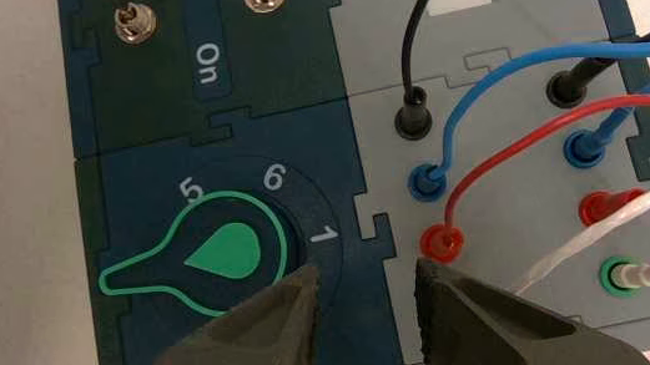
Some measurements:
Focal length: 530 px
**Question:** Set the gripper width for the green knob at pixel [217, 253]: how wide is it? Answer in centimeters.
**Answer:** 2.0

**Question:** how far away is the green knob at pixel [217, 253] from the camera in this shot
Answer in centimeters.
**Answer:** 17.5

